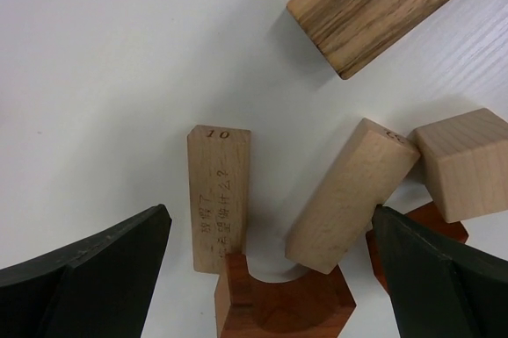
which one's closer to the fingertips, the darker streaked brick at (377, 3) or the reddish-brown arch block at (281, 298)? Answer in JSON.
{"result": "reddish-brown arch block"}
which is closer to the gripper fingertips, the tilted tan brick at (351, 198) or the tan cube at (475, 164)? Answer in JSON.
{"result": "tilted tan brick"}
